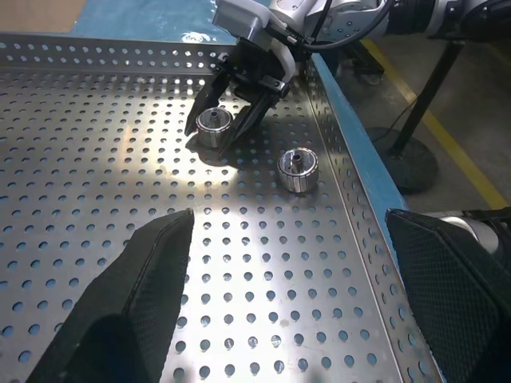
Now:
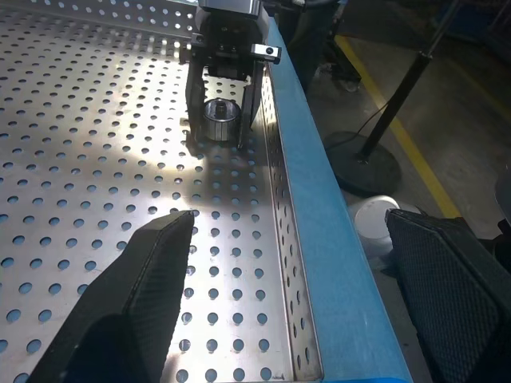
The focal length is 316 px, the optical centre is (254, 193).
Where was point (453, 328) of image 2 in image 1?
on the gripper
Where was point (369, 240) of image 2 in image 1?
hidden
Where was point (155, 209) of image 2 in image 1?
[250, 273]
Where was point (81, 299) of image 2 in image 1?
on the gripper
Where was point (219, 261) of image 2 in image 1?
[325, 324]
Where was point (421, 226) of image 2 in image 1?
on the gripper
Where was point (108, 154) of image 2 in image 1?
hidden
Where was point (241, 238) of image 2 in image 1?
[340, 295]
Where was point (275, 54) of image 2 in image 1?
moved
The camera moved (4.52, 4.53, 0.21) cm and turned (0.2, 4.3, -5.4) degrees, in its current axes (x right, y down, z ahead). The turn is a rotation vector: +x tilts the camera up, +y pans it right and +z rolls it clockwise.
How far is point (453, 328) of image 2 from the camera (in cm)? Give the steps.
Match in image 1: it moves with the camera, so can't triangulate
Depth by eye ≈ 6.8 cm
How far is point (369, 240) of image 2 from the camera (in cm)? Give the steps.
Match in image 1: hidden, so can't triangulate
Depth by eye ≈ 39.5 cm
